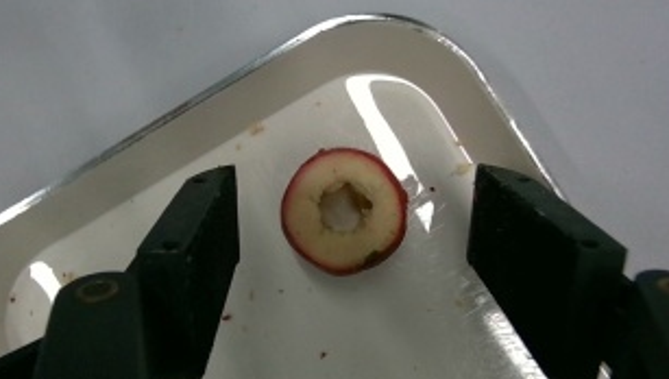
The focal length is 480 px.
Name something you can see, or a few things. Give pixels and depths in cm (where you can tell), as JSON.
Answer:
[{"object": "shallow metal tray", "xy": [179, 112], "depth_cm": 11.2}, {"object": "red-skinned fruit ring", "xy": [345, 251]}]

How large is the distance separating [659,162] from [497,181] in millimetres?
65

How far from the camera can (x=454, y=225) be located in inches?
4.85

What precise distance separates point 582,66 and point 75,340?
0.429 feet

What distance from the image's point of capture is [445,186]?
0.12 m

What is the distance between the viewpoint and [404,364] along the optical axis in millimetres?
122

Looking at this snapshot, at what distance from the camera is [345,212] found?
0.11 metres

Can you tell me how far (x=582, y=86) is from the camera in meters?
0.13

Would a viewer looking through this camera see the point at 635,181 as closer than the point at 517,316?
No

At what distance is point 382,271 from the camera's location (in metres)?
0.12

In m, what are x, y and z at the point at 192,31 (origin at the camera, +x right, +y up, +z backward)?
(-0.041, 0.046, -0.133)

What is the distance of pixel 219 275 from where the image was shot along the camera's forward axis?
0.272ft

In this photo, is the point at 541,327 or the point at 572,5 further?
the point at 572,5

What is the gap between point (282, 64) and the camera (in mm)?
114

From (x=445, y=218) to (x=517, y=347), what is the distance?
36 millimetres

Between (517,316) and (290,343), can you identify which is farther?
(290,343)

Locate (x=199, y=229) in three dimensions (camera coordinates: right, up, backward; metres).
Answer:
(-0.021, -0.006, -0.074)

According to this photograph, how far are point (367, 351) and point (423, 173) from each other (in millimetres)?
48
